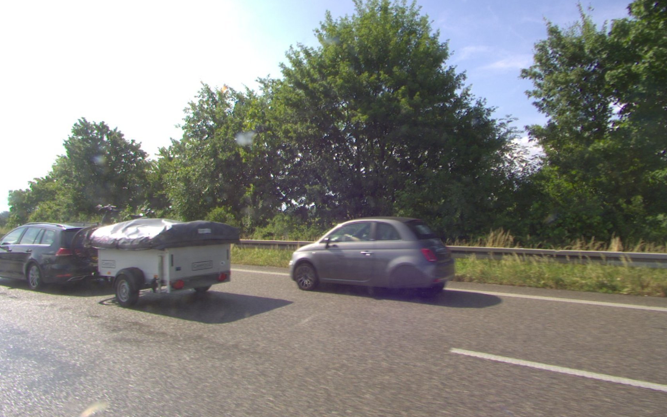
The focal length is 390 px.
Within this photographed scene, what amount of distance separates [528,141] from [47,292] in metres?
15.2

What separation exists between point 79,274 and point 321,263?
4.93 meters

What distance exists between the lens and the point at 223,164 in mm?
21281

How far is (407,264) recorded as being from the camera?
688 centimetres

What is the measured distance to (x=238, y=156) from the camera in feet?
68.1

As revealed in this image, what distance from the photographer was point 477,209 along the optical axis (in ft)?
45.1

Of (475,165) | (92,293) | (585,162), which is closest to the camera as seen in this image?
(92,293)

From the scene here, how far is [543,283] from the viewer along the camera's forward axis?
27.8 ft

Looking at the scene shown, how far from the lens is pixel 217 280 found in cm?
688

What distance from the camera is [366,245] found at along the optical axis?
739 cm

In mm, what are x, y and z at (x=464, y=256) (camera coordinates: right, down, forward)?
(2434, 865, 7154)

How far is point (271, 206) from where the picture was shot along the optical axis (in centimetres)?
2101

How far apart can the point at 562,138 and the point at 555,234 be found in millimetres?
4545

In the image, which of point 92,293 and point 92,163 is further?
point 92,163

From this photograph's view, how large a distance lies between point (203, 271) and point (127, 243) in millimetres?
1377

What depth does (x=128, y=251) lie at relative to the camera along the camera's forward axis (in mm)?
6949

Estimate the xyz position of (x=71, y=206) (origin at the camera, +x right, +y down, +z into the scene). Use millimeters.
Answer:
(-19181, -171, 28665)

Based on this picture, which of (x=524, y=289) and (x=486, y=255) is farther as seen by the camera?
(x=486, y=255)

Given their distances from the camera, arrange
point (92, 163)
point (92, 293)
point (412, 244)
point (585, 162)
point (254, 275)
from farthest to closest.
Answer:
point (92, 163)
point (585, 162)
point (254, 275)
point (92, 293)
point (412, 244)

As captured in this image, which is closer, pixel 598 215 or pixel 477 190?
pixel 598 215

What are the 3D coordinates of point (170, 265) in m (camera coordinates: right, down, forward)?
(-2.67, 0.90, 6.39)

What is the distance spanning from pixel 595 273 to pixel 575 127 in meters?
6.30

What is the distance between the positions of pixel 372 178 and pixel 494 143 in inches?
187
